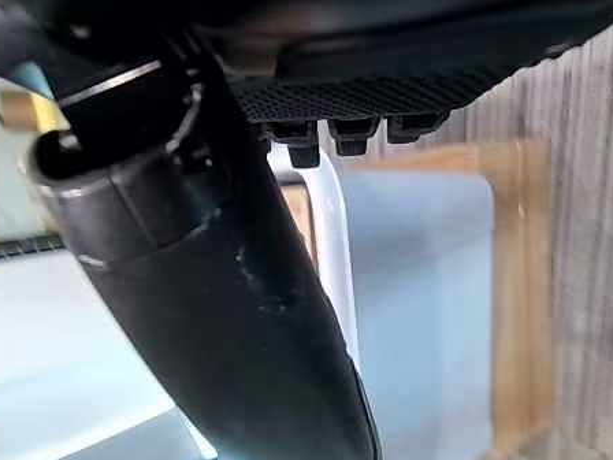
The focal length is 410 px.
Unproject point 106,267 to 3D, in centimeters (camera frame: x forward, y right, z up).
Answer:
(5.7, -2.7, -0.5)

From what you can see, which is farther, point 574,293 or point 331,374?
point 574,293

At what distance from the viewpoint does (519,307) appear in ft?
2.38

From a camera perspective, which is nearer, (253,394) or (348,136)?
(253,394)

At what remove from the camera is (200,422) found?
7.1 centimetres

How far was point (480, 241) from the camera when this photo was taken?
2.111ft

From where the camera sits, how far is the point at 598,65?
0.63 metres

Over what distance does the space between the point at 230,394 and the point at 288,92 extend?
0.178 feet

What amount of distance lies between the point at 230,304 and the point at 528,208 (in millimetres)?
772

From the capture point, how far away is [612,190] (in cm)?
63.3

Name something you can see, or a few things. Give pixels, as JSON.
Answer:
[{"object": "box", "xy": [415, 292]}]

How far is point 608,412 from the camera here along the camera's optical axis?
0.67 m

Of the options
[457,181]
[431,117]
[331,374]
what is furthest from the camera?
[457,181]

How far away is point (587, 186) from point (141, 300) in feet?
2.52

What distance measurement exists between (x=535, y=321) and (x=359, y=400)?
0.79 m

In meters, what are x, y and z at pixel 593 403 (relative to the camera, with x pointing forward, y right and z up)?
(0.689, 0.495, -0.299)

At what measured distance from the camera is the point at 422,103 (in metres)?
0.08

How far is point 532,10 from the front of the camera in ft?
0.18
